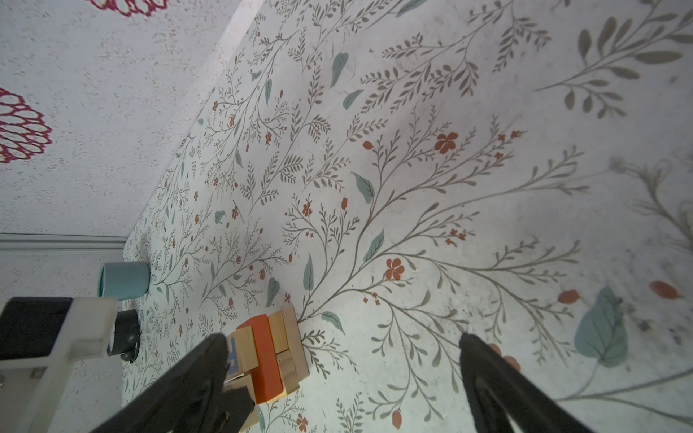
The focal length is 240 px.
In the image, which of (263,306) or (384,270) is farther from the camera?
(263,306)

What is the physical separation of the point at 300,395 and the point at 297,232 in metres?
0.14

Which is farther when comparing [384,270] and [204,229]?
[204,229]

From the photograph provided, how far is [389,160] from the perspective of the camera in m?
0.19

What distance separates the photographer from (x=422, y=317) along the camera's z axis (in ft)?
0.53

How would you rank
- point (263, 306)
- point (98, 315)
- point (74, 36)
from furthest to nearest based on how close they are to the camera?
point (74, 36) > point (263, 306) > point (98, 315)

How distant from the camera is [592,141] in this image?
11.9cm

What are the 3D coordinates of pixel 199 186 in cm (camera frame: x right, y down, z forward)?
(-24.8, -3.9, 41.5)

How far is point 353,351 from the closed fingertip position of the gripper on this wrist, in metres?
0.11

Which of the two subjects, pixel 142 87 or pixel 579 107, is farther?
pixel 142 87

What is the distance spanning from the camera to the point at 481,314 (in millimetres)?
142

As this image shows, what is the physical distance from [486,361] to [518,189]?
96mm

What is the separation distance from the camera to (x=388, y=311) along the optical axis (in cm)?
17.8

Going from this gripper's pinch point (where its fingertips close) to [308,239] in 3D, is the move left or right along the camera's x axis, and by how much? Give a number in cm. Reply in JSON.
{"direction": "left", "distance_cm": 3.4}

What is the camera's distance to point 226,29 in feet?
1.29

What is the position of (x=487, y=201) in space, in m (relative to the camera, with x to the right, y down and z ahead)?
(0.086, -0.005, 0.145)

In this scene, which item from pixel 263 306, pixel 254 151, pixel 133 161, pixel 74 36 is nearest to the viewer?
pixel 263 306

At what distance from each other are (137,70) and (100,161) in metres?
0.24

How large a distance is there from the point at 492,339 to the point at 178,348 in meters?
0.47

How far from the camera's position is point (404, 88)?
0.615 feet

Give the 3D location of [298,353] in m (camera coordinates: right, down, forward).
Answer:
(-0.042, 0.121, 0.221)

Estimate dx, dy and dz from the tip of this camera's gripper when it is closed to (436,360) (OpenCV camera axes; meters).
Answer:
(0.060, 0.039, 0.060)

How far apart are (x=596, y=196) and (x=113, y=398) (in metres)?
1.00

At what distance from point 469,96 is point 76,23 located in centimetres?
51.4

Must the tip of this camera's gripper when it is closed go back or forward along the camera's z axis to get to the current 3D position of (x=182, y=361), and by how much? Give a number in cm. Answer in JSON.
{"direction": "back", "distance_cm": 1.8}

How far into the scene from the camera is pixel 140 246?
0.61 metres

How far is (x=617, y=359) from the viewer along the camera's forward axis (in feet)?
0.35
